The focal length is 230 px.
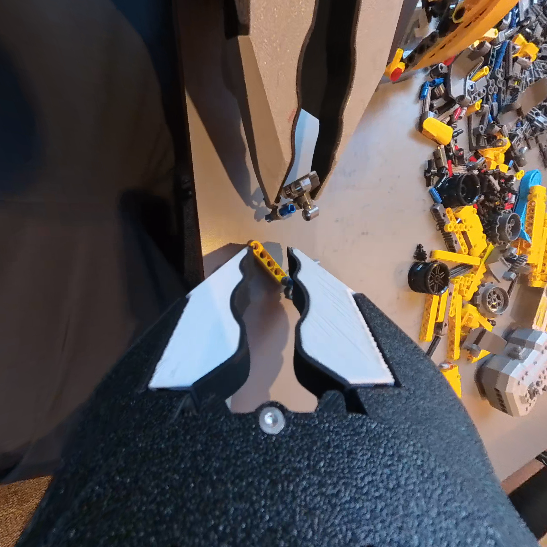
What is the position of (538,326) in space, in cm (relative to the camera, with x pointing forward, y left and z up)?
(30.9, -35.6, -7.1)

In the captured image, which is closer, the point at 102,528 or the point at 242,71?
the point at 102,528

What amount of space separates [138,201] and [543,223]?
45.6 centimetres

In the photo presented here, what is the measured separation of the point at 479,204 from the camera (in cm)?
24.5

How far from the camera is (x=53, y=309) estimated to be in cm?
18.7

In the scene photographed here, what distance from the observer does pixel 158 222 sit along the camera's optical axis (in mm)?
248

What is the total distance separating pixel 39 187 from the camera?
0.177 m

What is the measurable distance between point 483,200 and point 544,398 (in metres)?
0.337

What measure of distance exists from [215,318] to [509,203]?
35.9 centimetres

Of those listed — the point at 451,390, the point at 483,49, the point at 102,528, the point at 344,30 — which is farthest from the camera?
the point at 483,49

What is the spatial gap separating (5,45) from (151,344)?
0.254m

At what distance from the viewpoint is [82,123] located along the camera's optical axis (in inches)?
7.37

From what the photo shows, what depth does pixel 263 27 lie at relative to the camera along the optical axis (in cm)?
7.4

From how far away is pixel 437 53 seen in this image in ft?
0.542

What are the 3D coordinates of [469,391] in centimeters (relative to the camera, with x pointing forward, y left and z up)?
(27.2, -23.3, -14.0)

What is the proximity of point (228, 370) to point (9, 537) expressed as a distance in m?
1.197

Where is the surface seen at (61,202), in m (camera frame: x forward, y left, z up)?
(0.185, 0.171, 0.057)

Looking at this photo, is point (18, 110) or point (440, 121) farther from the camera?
point (440, 121)

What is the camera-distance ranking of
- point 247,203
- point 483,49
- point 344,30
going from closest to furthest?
point 344,30
point 247,203
point 483,49

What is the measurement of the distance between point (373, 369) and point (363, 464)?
1.05 inches

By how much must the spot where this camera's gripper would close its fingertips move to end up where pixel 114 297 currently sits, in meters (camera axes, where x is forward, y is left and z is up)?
(0.056, 0.145, -0.036)

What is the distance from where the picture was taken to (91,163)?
19.4 cm

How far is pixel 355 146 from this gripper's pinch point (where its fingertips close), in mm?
118

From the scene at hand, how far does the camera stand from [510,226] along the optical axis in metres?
0.257

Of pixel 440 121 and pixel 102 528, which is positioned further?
pixel 440 121

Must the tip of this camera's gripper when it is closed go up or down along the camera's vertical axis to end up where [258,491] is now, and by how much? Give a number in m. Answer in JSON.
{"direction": "down", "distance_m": 0.053}

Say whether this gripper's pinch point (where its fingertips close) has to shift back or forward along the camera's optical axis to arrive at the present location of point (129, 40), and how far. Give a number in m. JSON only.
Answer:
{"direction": "forward", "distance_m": 0.041}
